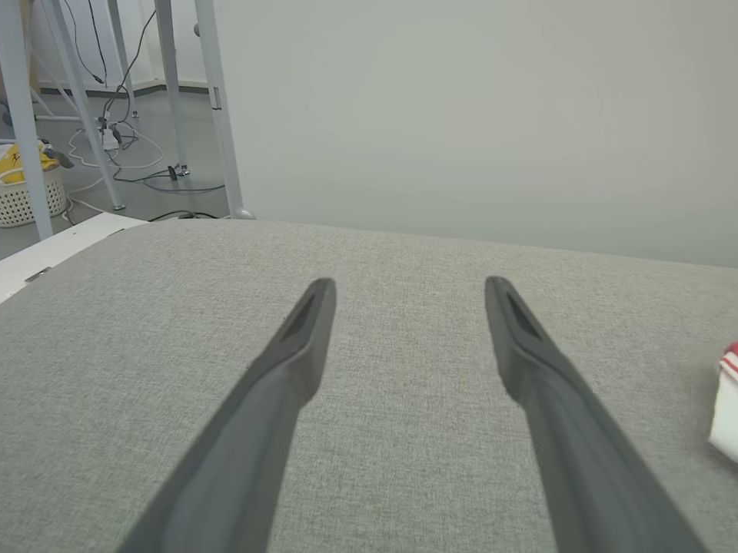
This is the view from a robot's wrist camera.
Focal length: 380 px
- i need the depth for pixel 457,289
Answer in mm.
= 322
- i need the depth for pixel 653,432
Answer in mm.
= 209
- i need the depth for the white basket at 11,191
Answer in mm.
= 1099
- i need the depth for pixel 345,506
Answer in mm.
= 182
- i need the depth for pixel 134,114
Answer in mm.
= 2186
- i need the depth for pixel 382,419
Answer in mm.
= 217
